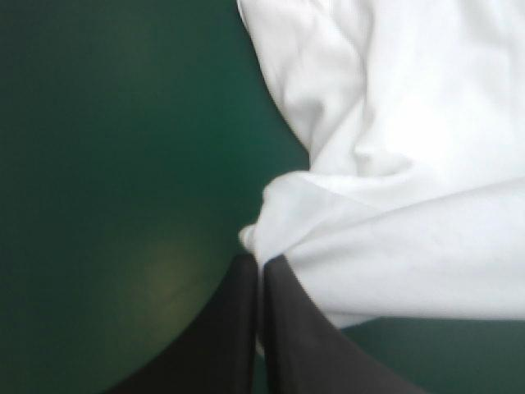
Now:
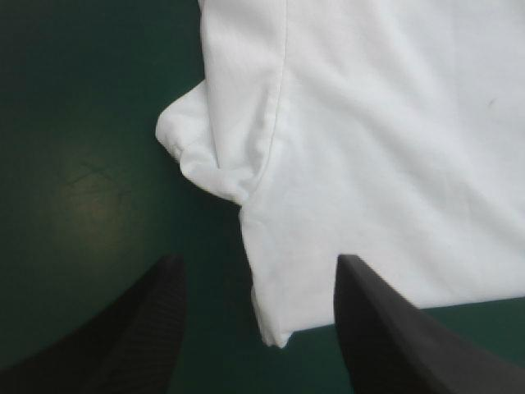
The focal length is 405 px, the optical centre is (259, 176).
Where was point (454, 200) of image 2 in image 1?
out of view
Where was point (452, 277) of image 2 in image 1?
out of view
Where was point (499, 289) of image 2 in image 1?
out of view
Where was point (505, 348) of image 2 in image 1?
out of view
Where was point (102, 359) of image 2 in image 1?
on the gripper
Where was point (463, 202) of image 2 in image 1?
out of view
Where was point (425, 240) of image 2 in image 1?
out of view
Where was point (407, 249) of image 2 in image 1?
out of view
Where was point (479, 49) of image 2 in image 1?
out of view
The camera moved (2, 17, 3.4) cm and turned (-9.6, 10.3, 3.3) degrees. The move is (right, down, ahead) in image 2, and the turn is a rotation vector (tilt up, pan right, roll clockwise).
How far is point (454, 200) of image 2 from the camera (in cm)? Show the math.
In image 1: out of view, so can't triangulate
Depth by eye ≈ 22.8 cm
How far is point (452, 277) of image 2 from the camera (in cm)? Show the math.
In image 1: out of view, so can't triangulate
Depth by eye ≈ 23.4 cm
